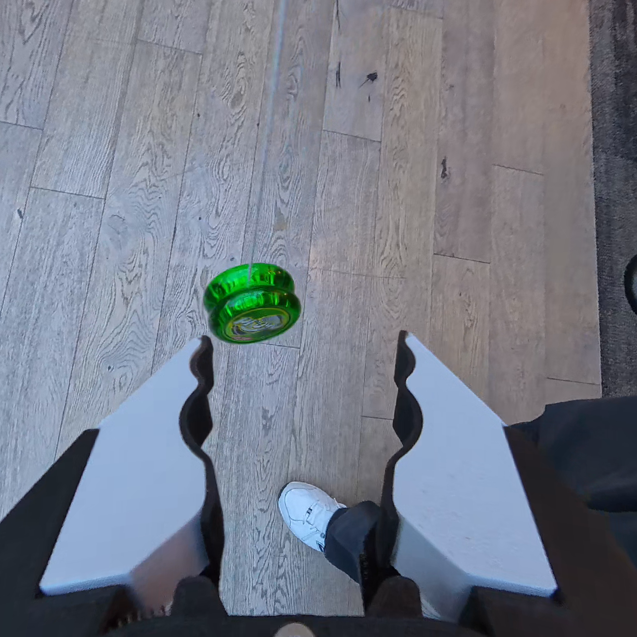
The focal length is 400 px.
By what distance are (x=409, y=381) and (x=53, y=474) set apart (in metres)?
0.085

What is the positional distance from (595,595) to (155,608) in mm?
69

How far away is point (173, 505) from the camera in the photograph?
0.068m

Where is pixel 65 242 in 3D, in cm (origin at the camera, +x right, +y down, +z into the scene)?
(-58.0, -15.9, 92.6)

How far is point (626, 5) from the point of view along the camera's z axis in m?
1.527

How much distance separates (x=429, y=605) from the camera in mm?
63

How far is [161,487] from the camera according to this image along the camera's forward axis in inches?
2.82

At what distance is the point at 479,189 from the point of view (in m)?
1.193

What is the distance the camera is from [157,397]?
0.097m

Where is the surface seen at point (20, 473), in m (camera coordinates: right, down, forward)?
(-0.618, 0.329, 0.764)

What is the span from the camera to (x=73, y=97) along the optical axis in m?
1.035

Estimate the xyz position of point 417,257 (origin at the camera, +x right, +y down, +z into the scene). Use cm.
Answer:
(26.0, -14.3, 109.2)

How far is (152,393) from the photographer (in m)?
0.099

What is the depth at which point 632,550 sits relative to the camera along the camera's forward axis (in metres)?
0.231
